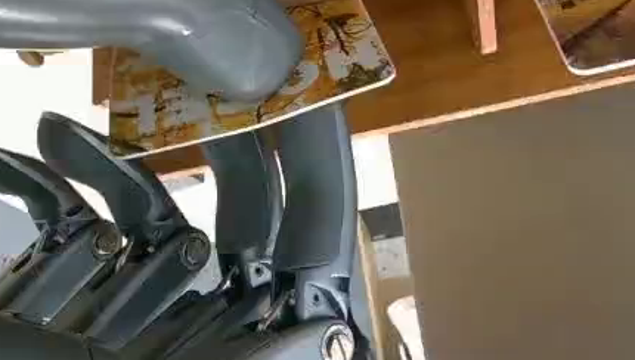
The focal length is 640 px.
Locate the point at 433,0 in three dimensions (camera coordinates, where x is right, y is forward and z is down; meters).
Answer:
(0.030, 0.172, -0.047)

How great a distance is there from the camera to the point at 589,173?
0.933ft

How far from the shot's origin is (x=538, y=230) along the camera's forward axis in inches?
10.80

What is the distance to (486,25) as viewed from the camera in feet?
0.499

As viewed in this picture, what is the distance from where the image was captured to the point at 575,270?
25.9 cm

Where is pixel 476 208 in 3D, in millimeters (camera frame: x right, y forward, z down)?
(71, 288, 13)

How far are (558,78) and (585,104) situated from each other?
169 mm

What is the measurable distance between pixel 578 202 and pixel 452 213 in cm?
5.3

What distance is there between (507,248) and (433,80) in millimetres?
135

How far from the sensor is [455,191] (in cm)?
29.6

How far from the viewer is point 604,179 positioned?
0.923ft

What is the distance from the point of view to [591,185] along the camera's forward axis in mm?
281

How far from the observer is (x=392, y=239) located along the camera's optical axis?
303.9 cm

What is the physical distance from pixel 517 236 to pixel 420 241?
0.041 metres
